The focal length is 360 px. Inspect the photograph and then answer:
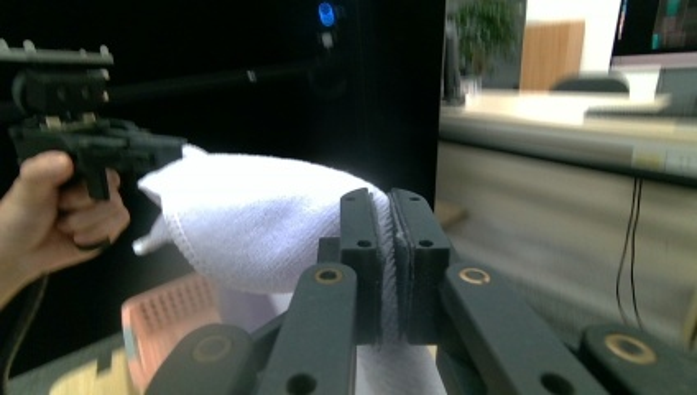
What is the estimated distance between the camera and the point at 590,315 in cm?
137.9

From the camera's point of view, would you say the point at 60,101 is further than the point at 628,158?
No

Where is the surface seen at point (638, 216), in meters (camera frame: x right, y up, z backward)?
(0.991, -0.061, -1.202)

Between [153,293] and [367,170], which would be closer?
[153,293]

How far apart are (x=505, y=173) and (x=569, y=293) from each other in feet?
1.867

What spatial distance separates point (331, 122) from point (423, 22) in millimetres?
469

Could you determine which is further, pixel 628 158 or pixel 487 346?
pixel 628 158

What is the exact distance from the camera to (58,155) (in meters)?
0.249

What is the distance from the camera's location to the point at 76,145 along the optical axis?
0.800 feet

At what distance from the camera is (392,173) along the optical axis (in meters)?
1.324

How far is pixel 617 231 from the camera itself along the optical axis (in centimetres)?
127.3

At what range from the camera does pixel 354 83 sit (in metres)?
1.120

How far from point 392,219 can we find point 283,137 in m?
0.968

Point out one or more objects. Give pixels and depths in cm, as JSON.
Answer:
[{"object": "basket", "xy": [176, 321], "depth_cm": 64.4}, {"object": "towel", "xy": [253, 226], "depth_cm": 13.6}]

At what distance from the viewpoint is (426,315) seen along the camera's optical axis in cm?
8.0

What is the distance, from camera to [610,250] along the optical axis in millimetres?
1320

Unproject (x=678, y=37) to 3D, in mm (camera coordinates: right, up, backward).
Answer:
(1900, 925, -2042)

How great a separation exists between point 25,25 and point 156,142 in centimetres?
69.4
